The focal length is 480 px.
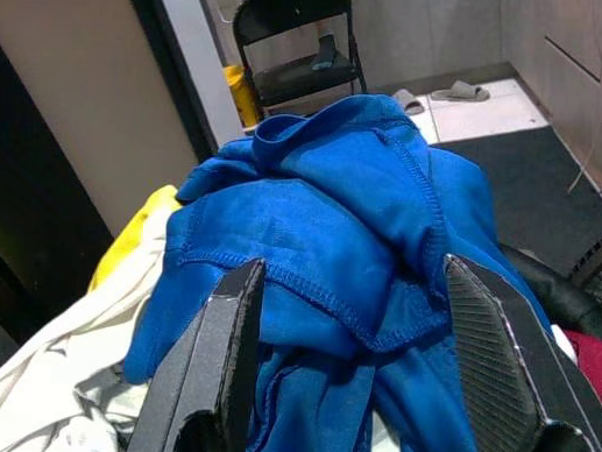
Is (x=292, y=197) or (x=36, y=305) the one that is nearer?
(x=292, y=197)

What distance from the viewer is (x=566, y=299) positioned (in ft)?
0.757

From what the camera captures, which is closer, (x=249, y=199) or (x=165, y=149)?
(x=249, y=199)

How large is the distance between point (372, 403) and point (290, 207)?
0.091 meters

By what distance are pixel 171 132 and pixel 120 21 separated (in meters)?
0.242

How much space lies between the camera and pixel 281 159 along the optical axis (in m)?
0.244

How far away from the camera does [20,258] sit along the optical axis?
0.307 metres

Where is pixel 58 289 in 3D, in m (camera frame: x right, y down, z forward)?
(-0.172, 0.045, 0.335)

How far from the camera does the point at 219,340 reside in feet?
0.258

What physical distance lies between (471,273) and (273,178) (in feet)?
0.539

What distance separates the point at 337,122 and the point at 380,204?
0.228 feet

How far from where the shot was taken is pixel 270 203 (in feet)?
0.725

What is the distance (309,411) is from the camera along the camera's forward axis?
0.185 metres

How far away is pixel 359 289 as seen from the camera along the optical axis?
0.189m

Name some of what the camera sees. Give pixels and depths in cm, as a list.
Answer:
- blue garment [349, 240]: 20.1 cm

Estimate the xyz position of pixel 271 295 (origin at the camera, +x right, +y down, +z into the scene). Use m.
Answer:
(-0.011, 0.027, 0.186)

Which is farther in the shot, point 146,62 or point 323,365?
point 146,62

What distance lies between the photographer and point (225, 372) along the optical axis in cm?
7.4
